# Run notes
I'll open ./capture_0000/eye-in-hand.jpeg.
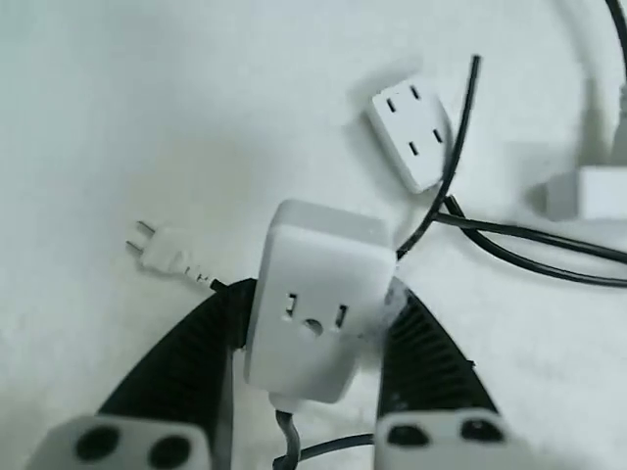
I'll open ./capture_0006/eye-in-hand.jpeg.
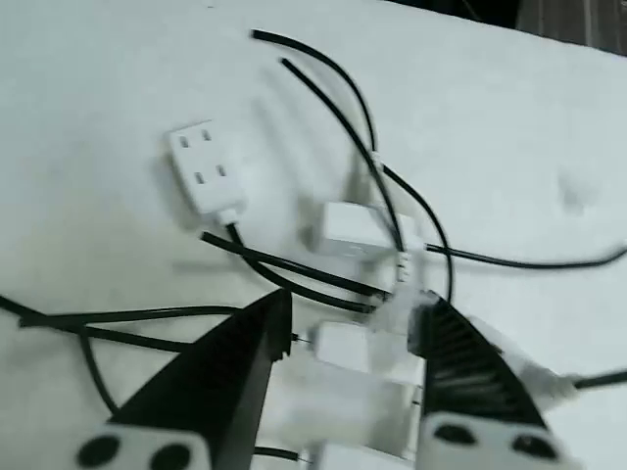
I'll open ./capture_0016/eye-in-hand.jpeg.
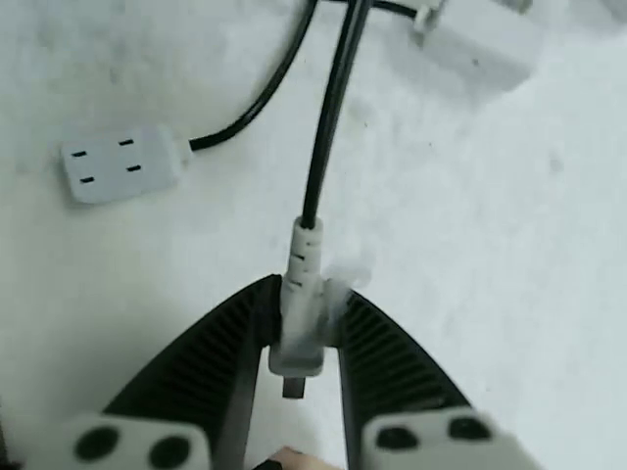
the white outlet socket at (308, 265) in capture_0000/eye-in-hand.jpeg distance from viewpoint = 11 centimeters
